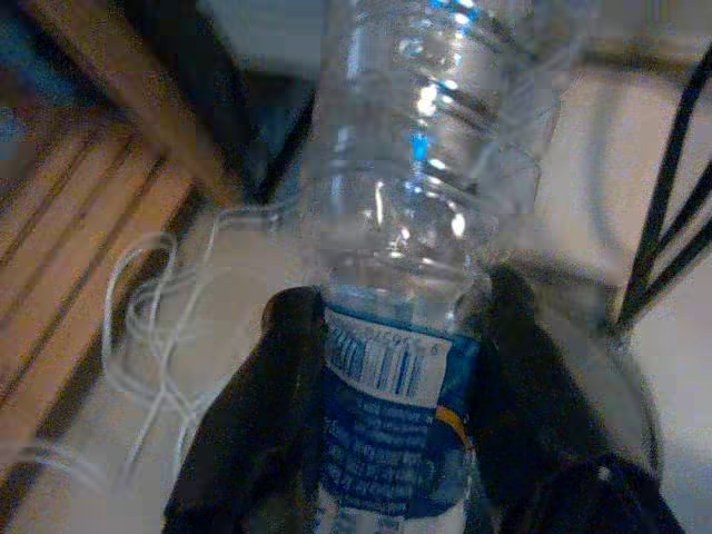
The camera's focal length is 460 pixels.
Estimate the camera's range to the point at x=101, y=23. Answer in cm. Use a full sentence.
The depth at the point at x=101, y=23 is 46.3 cm.
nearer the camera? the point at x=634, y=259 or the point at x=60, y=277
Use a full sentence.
In the depth comparison of the point at x=634, y=259 and the point at x=60, y=277, the closer one is the point at x=634, y=259.
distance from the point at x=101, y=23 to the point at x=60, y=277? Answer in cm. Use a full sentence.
The distance separating the point at x=101, y=23 and the point at x=60, y=277 is roughly 38.0 cm.
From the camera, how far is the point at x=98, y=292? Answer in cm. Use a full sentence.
From the look of it, the point at x=98, y=292 is 64.2 cm from the camera.
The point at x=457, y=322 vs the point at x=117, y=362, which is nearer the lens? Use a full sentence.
In this photo, of the point at x=457, y=322 and the point at x=117, y=362, the one closer to the camera is the point at x=457, y=322.
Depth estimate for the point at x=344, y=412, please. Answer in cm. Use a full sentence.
In camera coordinates, the point at x=344, y=412 has a depth of 7.4 cm.
